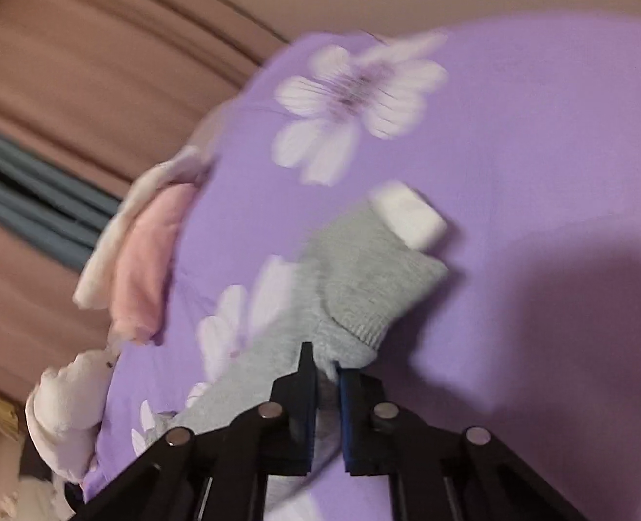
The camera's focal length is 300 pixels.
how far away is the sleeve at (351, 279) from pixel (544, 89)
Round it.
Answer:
6 inches
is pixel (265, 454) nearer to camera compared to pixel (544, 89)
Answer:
yes
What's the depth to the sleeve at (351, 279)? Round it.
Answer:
5 inches
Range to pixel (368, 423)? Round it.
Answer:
3 inches
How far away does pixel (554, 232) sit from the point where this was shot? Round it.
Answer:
4 inches
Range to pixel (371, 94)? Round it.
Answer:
10 inches
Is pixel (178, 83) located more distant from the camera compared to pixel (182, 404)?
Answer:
yes
